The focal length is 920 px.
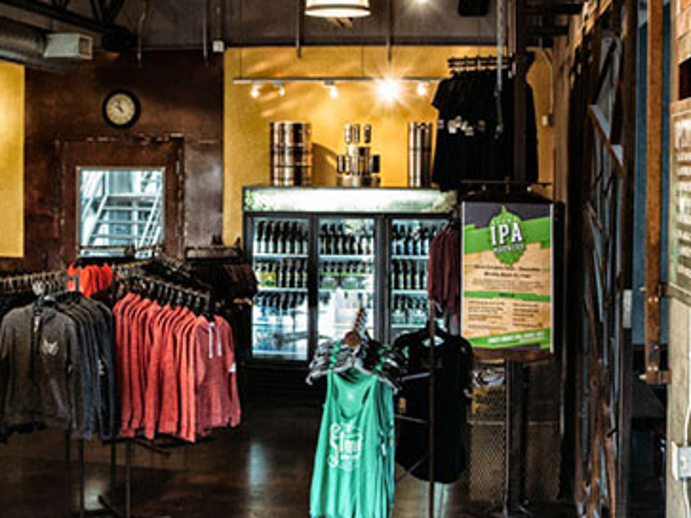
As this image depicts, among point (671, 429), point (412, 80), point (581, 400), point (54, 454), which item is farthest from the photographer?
point (412, 80)

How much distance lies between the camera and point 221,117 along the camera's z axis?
31.7 ft

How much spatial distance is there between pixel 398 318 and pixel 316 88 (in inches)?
98.2

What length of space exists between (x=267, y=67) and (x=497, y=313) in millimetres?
5230

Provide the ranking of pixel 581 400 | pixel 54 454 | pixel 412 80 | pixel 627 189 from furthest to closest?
pixel 412 80
pixel 54 454
pixel 581 400
pixel 627 189

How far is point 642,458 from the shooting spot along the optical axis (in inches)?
269

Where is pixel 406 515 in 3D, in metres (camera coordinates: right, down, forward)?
(0.40, 1.61, 5.95)

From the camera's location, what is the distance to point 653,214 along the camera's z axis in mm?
2865

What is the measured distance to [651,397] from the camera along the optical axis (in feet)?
19.5

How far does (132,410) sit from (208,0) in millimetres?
4977

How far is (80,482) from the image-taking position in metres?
6.12

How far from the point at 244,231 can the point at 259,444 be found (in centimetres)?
226

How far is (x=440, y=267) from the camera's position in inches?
251

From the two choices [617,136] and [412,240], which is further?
[412,240]

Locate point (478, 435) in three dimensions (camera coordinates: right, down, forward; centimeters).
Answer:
(89, 116, 615)

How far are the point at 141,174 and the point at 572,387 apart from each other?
18.2 feet

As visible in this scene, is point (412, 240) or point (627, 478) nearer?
point (627, 478)

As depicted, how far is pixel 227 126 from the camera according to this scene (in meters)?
9.64

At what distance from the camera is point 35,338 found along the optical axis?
5846 millimetres

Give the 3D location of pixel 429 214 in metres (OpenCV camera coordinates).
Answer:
(0.78, -0.41, 8.45)

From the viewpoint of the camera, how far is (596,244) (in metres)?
4.55

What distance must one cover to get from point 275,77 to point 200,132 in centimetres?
99

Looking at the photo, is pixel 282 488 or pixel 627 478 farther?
pixel 282 488
